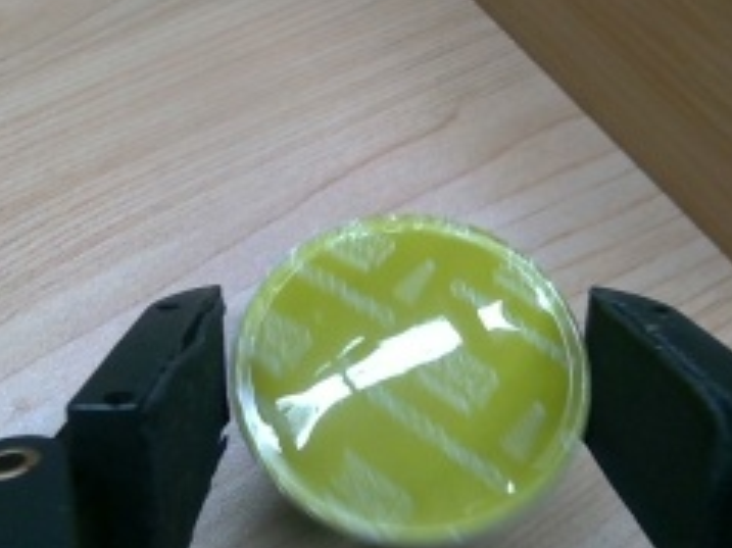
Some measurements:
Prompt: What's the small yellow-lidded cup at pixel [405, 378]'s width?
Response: I'd say 44 mm.

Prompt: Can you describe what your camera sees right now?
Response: A round, shiny yellow-green item with a pale printed pattern sits between two black gripper fingers. Below it is a light wood-grain surface, and a darker brown wood-toned area fills the top right corner.

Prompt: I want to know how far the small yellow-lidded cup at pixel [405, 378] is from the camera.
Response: That's 84 mm.

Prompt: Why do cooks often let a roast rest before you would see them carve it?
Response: Resting helps the meat keep more of its juices when it is cut.

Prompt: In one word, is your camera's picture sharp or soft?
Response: Soft

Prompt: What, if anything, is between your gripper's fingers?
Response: A round item with a shiny yellow-green top is between the fingers.

